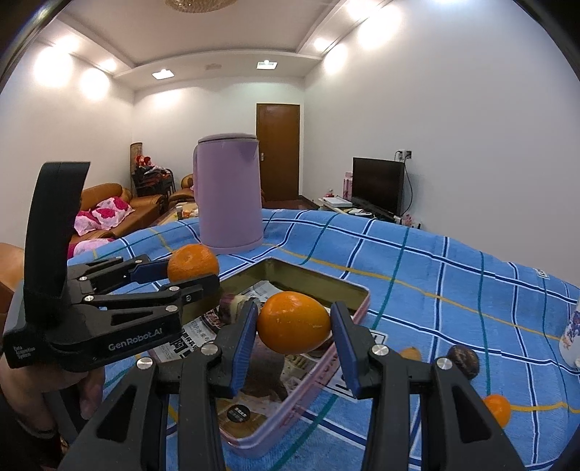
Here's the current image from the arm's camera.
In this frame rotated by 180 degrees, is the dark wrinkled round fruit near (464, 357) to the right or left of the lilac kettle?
Left.
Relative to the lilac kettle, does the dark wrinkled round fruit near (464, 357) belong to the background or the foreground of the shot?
The foreground.
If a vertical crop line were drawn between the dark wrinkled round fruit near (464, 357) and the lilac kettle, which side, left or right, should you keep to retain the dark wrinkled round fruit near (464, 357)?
Right.
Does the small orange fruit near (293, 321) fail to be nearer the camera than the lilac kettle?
No.
